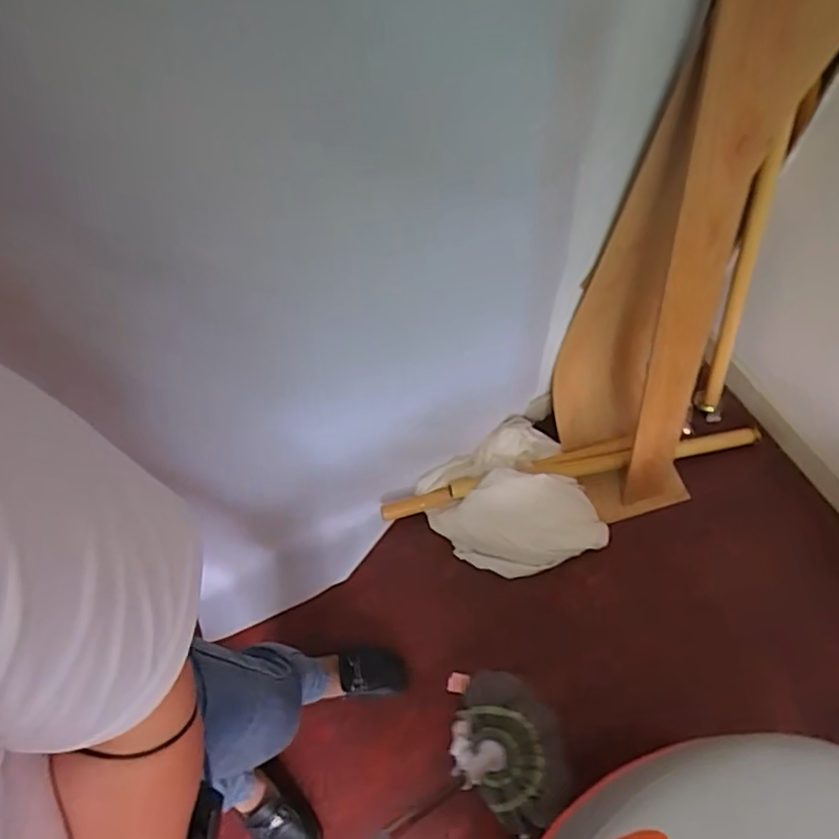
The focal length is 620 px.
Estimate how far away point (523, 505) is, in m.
1.31
